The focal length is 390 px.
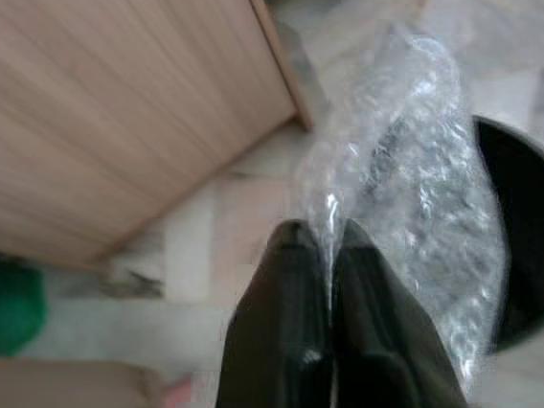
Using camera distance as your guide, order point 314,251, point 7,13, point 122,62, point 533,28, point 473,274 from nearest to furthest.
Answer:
point 314,251, point 473,274, point 7,13, point 122,62, point 533,28

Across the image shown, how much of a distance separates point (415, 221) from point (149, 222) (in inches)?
30.71

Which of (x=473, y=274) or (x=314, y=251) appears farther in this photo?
(x=473, y=274)

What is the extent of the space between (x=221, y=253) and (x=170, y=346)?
21.3cm

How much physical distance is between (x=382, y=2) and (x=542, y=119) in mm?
441

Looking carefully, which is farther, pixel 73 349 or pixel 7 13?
pixel 73 349

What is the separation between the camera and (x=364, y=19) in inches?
35.39

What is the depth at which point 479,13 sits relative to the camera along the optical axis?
831 millimetres

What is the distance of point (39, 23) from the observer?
42.2cm

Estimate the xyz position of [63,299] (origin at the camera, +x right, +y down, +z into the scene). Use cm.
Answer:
(-46.8, 21.5, 89.1)

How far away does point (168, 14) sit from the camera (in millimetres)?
484

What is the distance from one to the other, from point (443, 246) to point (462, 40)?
87.4 centimetres

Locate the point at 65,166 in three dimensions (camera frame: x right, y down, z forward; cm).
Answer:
(-30.6, -5.6, 58.6)

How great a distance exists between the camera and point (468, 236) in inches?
4.58

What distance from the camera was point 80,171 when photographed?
610 mm

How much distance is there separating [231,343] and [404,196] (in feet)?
0.23

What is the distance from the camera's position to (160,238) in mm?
873

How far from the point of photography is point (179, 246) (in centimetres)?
85.4

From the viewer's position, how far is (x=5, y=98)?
46.6cm

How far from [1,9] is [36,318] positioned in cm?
70.2

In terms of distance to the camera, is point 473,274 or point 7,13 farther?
point 7,13

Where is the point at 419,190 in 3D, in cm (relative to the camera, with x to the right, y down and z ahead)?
(4.5, -0.4, 11.6)

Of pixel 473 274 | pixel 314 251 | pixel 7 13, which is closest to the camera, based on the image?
pixel 314 251
